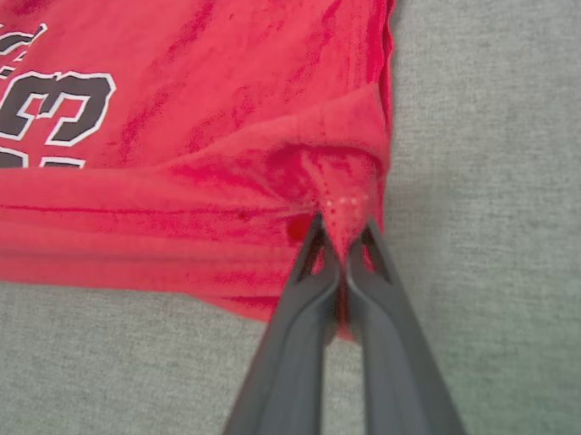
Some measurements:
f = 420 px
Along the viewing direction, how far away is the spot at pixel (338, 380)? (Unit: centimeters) 12.6 cm
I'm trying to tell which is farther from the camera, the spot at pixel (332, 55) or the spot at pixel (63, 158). The spot at pixel (63, 158)
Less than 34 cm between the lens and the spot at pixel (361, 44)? Yes
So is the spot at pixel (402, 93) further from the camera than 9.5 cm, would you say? Yes
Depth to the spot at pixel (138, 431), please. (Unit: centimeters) 14.9 cm
